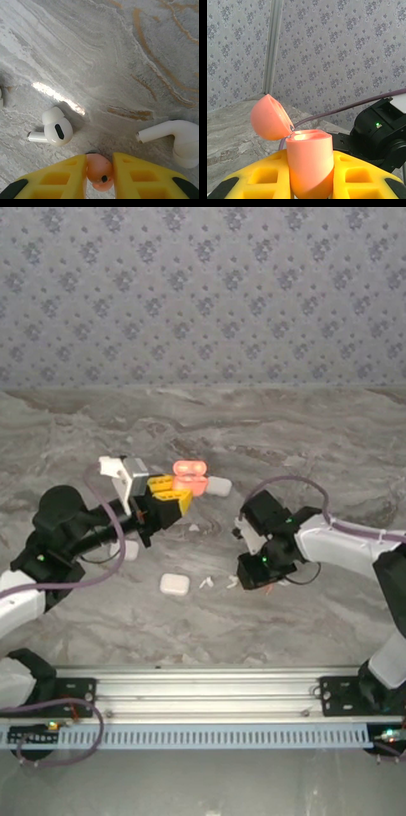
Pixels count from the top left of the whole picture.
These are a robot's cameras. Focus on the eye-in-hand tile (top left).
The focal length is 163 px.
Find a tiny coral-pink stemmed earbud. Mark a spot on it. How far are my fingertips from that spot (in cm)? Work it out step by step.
Where the fingertips would meet: pixel (99, 160), depth ≈ 9.4 cm
Tiny coral-pink stemmed earbud: pixel (98, 169), depth ≈ 8.4 cm
Forward = object depth - fingertip depth = 8.4 - 9.4 = -1.0 cm
Right of the fingertips ≈ -0.1 cm
Down from the fingertips ≈ 0.1 cm
Straight-line distance = sqrt(forward^2 + right^2 + down^2) = sqrt((-1.0)^2 + (-0.1)^2 + 0.1^2) = 1.0 cm
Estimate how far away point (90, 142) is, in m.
0.098
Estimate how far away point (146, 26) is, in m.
0.073
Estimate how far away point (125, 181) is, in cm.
6.2
